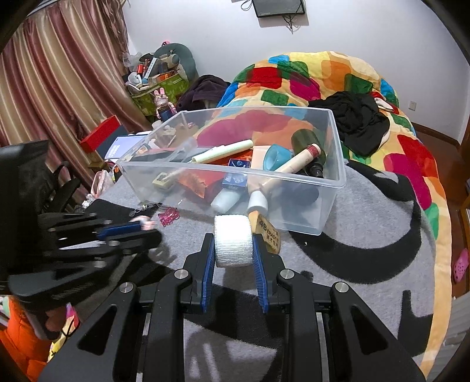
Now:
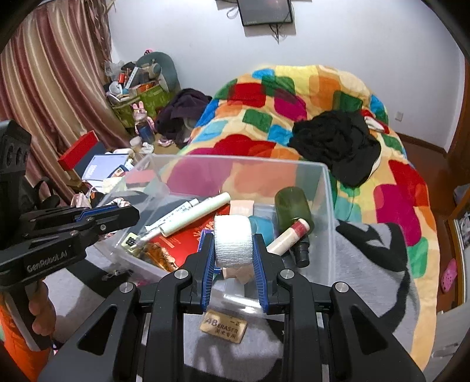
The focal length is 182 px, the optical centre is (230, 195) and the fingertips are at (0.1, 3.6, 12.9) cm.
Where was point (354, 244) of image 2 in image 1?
[363, 175]
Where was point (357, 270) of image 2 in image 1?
[367, 195]
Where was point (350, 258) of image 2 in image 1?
[360, 185]
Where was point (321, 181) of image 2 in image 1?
[329, 125]
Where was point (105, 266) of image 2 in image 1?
[134, 204]
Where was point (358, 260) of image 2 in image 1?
[367, 186]
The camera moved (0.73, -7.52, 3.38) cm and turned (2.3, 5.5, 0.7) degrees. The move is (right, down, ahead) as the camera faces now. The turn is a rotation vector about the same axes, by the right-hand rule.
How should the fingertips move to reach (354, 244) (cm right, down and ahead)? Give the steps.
Match in image 1: (363, 175)
Lens distortion: too large to triangulate
Depth ≈ 16.5 cm
Right of the camera ≈ 13.9 cm
Down from the camera ≈ 5.5 cm
Offset = (right, down, depth) - fingertips = (13.9, 5.5, 16.5) - (0.1, 3.6, 12.9) = (13.8, 1.9, 3.6) cm
Between the fingers? no
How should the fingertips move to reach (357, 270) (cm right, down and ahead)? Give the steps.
Match in image 1: (367, 195)
Lens distortion: too large to triangulate
Depth ≈ 14.9 cm
Right of the camera ≈ 13.7 cm
Down from the camera ≈ 8.1 cm
Offset = (right, down, depth) - fingertips = (13.7, 8.1, 14.9) - (0.1, 3.6, 12.9) = (13.6, 4.5, 2.0) cm
Between the fingers? no
